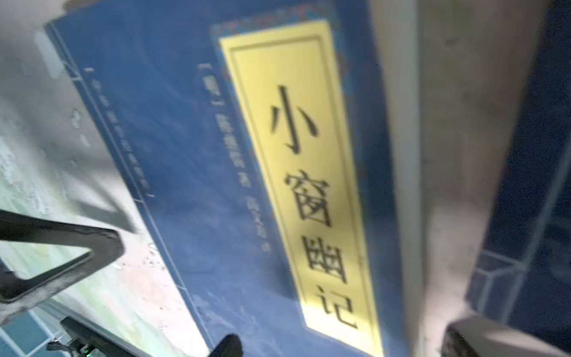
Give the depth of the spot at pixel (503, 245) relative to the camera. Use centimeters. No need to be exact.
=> Approximately 6cm.
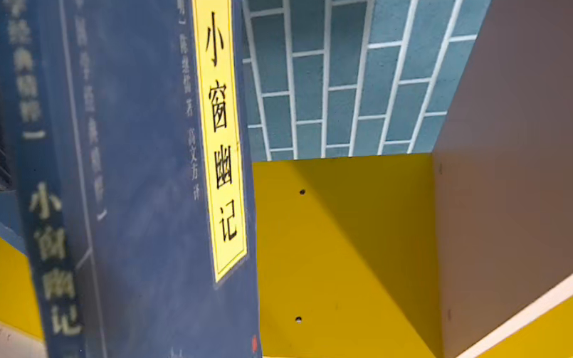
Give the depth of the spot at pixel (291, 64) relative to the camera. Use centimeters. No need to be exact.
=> Approximately 61cm.
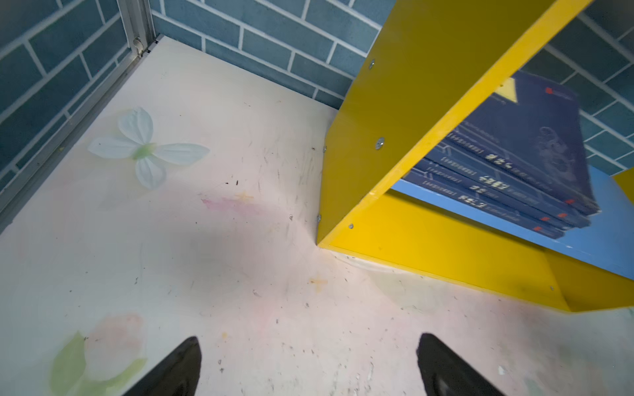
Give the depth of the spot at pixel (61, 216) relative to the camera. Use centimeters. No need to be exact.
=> Approximately 21cm.
